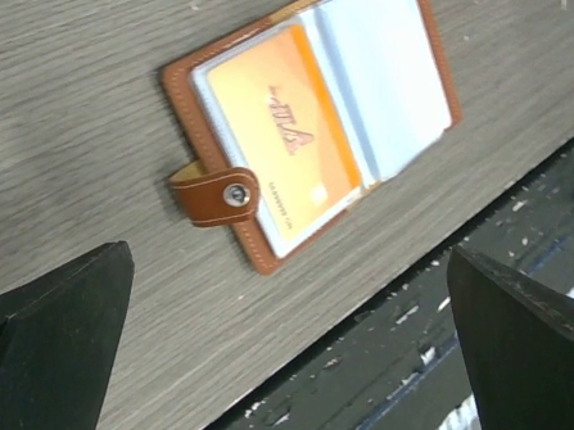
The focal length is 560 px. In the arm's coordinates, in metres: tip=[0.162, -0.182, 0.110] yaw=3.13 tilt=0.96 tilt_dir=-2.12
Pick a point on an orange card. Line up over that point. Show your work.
Orange card: pixel (269, 89)
Spot straight below the gripper: (149, 214)
Offset right in the image ≈ 0.050 m
Offset up in the image ≈ 0.053 m
Image right, in the arm's axes = (cos(yaw), sin(yaw)) = (cos(3.13), sin(3.13)) = (-1.000, 0.012)
Image up, in the arm's axes = (-sin(yaw), cos(yaw)) = (-0.012, -1.000)
Move = offset right · image right + offset up · image up = 0.050 · (-1.000, 0.012) + 0.053 · (-0.012, -1.000) = (-0.051, -0.052) m
New position = tip + move = (0.162, -0.182) + (-0.051, -0.052) = (0.111, -0.234) m
Distance to move = √((-0.051)² + (-0.052)²) = 0.073 m
Lined up before the move (within 0.02 m)? 0.073 ≥ 0.02, so no
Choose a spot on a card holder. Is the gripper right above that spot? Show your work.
Card holder: pixel (315, 102)
Spot straight below the gripper: (149, 214)
Offset right in the image ≈ 0.076 m
Offset up in the image ≈ 0.048 m
Image right, in the arm's axes = (cos(yaw), sin(yaw)) = (cos(3.13), sin(3.13)) = (-1.000, 0.012)
Image up, in the arm's axes = (-sin(yaw), cos(yaw)) = (-0.012, -1.000)
Move = offset right · image right + offset up · image up = 0.076 · (-1.000, 0.012) + 0.048 · (-0.012, -1.000) = (-0.077, -0.047) m
New position = tip + move = (0.162, -0.182) + (-0.077, -0.047) = (0.085, -0.229) m
Distance to move = √((-0.077)² + (-0.047)²) = 0.090 m
Lined up (within 0.02 m)? 0.090 ≥ 0.02, so no
